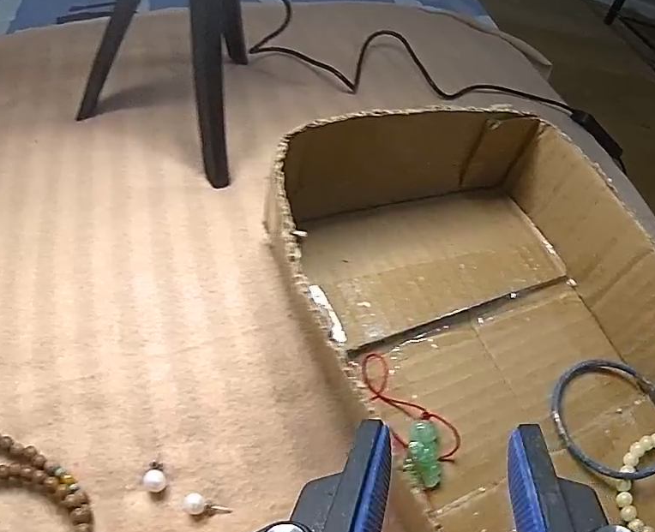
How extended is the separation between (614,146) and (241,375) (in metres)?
0.408

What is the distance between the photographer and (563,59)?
126.9 centimetres

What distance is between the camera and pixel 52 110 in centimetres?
32.2

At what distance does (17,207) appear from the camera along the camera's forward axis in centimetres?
26.8

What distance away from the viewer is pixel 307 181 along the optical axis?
0.259 metres

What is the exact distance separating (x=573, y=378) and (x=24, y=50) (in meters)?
0.464

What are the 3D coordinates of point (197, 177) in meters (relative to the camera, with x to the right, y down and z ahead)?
(-0.078, -0.052, 0.302)

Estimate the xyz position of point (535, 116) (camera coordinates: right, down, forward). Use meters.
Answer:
(0.117, -0.089, 0.281)

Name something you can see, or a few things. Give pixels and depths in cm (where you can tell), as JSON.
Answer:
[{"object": "tan-covered worktop", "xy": [15, 295], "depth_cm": 23.4}, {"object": "red cord", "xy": [424, 416]}, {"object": "black tripod", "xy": [208, 15], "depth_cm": 25.9}]

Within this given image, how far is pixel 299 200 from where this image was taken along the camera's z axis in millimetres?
266

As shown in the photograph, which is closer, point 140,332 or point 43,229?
point 140,332

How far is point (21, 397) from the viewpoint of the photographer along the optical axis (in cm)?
20.5

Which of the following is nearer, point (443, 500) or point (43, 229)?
point (443, 500)

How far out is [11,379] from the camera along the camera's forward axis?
209mm

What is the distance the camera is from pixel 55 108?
32.4 centimetres

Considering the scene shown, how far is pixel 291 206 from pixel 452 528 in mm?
169

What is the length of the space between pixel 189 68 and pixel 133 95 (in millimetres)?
51

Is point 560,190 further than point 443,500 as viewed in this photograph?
Yes
